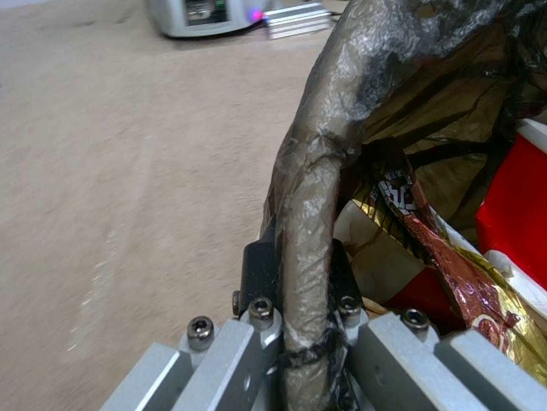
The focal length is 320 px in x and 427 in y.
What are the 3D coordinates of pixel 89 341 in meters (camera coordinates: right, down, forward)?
(-0.309, 0.171, 0.523)

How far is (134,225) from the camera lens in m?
0.69

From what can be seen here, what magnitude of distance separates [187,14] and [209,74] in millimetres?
267

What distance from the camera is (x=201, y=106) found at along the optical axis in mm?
972

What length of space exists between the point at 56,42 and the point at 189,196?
1123 mm

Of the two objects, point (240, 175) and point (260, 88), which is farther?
point (260, 88)

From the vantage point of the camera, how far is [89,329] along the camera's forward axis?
0.54 meters

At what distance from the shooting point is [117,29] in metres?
1.42

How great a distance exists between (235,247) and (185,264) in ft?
0.33

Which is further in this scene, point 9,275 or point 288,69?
point 288,69

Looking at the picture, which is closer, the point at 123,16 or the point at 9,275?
the point at 9,275

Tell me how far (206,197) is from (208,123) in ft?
0.82

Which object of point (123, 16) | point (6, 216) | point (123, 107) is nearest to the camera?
point (6, 216)

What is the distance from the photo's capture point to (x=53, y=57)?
1271 millimetres

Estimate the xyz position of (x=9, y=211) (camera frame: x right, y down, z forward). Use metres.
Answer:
(-0.626, 0.011, 0.729)

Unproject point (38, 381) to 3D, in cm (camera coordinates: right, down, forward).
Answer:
(-36.9, 20.7, 48.4)

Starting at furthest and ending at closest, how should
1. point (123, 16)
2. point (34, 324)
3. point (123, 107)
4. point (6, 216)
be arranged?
1. point (123, 16)
2. point (123, 107)
3. point (6, 216)
4. point (34, 324)

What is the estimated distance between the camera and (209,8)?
3.963ft

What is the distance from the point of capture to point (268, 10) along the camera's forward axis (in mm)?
1343

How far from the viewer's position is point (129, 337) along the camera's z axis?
1.726 feet

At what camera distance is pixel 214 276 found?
1.946 feet

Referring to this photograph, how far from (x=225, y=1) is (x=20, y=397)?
3.624 ft

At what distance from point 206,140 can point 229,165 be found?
11.9 cm
